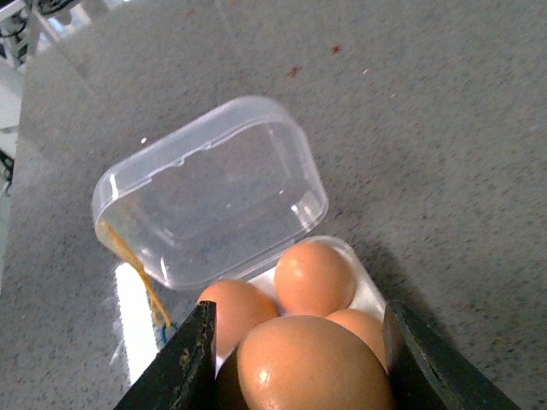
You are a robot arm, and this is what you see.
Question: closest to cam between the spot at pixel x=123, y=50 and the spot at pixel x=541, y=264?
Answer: That's the spot at pixel x=541, y=264.

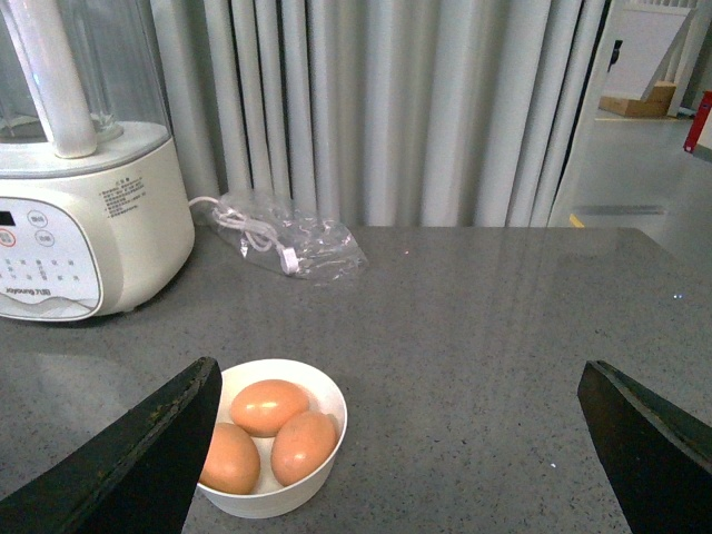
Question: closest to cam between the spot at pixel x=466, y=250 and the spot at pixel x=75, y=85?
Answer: That's the spot at pixel x=75, y=85.

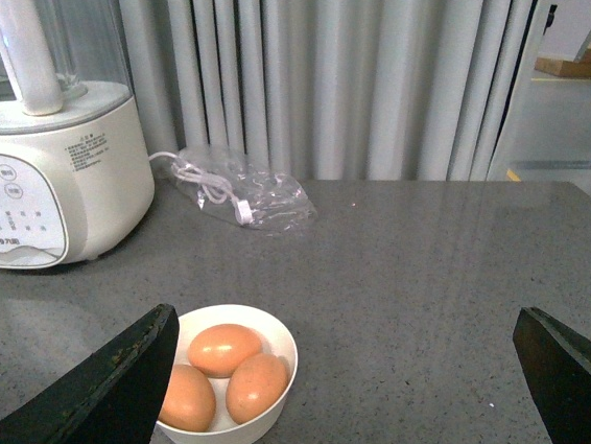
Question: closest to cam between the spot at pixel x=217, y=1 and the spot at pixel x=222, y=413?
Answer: That's the spot at pixel x=222, y=413.

